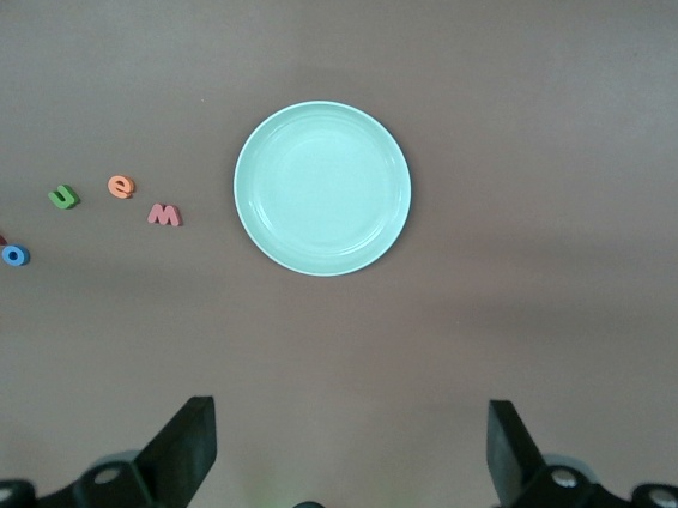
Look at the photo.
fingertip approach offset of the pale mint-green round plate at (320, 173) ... 0.39 m
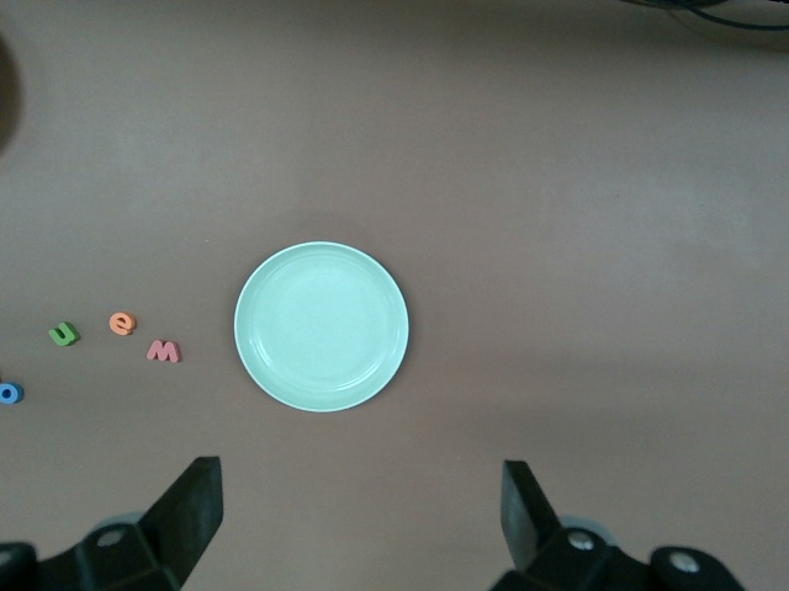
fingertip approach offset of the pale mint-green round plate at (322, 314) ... 0.41 m
